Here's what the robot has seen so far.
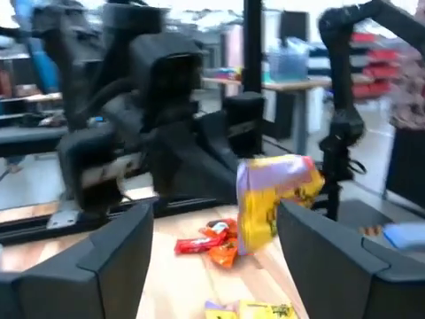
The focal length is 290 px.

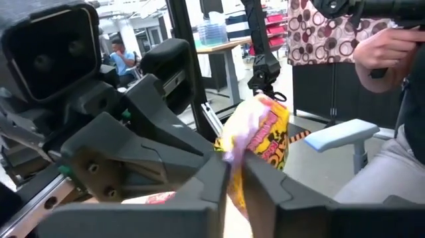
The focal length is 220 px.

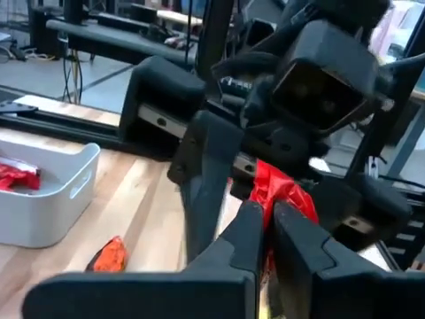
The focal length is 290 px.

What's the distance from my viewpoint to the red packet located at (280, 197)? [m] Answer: Approximately 0.110 metres.
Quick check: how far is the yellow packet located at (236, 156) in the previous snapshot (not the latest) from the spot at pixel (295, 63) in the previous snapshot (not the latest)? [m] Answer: Approximately 2.534 metres.
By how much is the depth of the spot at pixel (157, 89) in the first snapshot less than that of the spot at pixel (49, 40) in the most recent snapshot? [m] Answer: 3.728 metres.
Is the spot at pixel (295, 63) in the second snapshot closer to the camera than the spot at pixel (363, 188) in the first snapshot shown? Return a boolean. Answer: True
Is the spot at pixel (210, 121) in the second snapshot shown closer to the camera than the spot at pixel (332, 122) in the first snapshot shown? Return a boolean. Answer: True
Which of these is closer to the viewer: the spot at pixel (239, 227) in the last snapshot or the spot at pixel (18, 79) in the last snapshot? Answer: The spot at pixel (239, 227) in the last snapshot.
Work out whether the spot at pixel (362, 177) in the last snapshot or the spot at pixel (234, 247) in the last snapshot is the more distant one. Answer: The spot at pixel (362, 177) in the last snapshot.
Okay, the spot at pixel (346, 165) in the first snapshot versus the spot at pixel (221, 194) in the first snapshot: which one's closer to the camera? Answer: The spot at pixel (221, 194) in the first snapshot.
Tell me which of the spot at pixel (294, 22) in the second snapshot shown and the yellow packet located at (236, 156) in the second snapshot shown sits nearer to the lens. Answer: The yellow packet located at (236, 156) in the second snapshot shown.
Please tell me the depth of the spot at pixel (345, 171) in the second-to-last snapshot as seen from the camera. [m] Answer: Approximately 1.545 metres.
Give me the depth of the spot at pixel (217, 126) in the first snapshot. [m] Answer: Approximately 0.233 metres.
